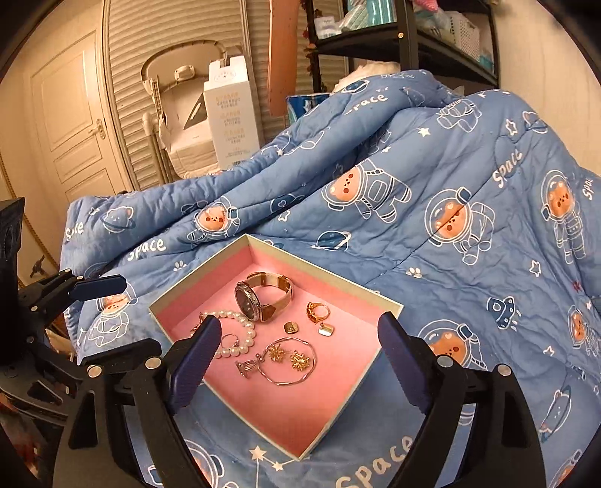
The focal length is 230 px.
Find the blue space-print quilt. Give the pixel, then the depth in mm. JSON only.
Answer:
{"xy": [469, 244], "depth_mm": 235}

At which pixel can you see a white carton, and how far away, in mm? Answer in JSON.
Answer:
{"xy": [235, 112], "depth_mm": 458}

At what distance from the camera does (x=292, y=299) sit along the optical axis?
255mm

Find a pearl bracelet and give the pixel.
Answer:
(240, 330)

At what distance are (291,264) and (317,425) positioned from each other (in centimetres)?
16.5

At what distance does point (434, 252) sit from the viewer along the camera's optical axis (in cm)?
25.8

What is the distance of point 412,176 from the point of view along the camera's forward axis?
0.789 ft

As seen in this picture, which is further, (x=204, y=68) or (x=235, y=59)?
(x=204, y=68)

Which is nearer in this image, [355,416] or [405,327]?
[355,416]

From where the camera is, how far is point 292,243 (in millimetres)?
328

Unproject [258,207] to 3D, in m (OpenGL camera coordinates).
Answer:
(-0.060, 0.064, -0.319)

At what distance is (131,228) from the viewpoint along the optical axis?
27.7 centimetres

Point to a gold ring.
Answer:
[315,311]

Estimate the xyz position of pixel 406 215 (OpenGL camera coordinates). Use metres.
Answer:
(0.135, 0.048, -0.268)

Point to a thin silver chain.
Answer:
(293, 380)

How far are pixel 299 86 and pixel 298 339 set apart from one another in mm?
1480

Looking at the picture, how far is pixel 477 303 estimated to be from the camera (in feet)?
0.699

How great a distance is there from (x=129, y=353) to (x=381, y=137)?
39.5cm

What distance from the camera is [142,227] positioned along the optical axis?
288 millimetres

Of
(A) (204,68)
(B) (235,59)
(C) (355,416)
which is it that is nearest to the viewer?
(C) (355,416)

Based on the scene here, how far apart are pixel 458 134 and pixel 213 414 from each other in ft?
1.292

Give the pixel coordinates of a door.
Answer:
(75, 124)

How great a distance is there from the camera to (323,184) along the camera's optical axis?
338mm
